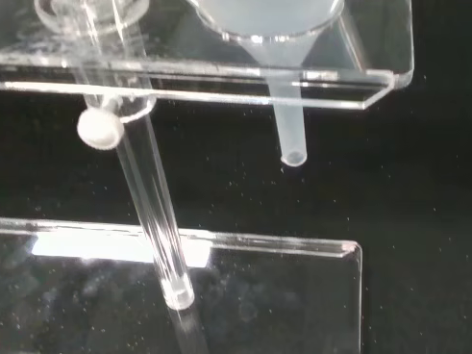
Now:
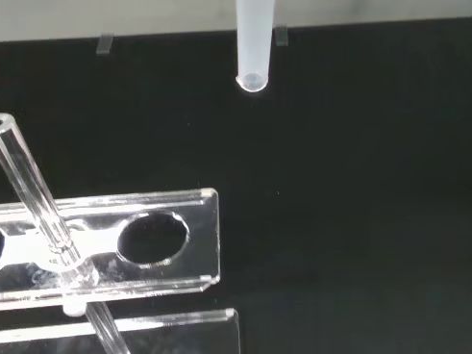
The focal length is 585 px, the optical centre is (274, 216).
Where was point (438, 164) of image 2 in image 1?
out of view
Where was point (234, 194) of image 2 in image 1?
hidden
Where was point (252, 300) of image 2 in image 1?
[380, 236]
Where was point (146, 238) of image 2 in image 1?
[231, 136]
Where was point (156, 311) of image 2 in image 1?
[235, 229]
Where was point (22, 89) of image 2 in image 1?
out of view
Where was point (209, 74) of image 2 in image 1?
out of view
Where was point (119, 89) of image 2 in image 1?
out of view
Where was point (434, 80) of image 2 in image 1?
out of view
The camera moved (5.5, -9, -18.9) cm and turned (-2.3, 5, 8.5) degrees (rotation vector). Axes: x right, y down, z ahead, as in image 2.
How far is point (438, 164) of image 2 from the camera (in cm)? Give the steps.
In image 1: out of view, so can't triangulate
Depth ~ 66.2 cm
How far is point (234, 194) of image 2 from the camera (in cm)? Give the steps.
In image 1: hidden, so can't triangulate
Depth ~ 64.2 cm
